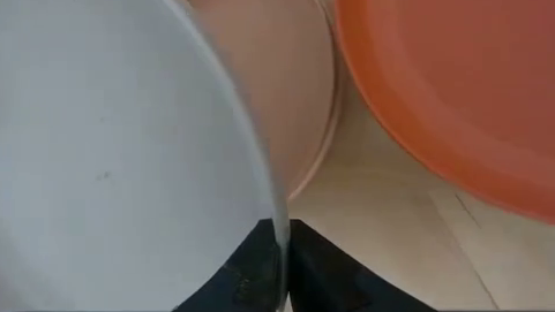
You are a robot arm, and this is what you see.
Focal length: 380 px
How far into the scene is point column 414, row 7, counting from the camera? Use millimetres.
Approximately 195 millimetres.

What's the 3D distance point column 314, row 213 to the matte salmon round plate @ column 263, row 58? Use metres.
Approximately 0.122 metres.

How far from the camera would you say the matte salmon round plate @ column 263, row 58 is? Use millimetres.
Approximately 263 millimetres.

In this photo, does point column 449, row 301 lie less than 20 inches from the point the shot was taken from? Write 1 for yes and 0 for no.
1

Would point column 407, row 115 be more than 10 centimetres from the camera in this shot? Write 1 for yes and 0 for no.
1

